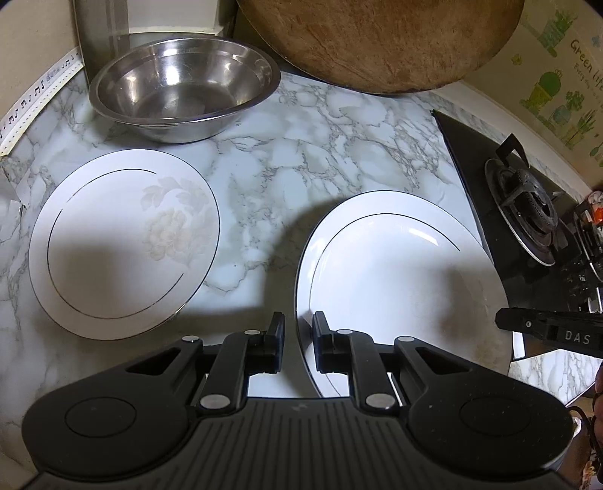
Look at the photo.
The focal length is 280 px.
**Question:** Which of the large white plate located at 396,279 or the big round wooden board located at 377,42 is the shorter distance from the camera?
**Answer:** The large white plate, it seems.

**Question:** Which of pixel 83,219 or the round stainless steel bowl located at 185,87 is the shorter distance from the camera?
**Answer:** Pixel 83,219, it seems.

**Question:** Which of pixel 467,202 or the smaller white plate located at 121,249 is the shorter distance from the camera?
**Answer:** The smaller white plate located at 121,249, it seems.

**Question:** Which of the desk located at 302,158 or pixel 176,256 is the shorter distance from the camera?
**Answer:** Pixel 176,256, it seems.

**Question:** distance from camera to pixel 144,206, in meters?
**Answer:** I'd estimate 0.198 m.

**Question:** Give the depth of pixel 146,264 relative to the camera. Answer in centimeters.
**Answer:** About 17.9 cm from the camera.

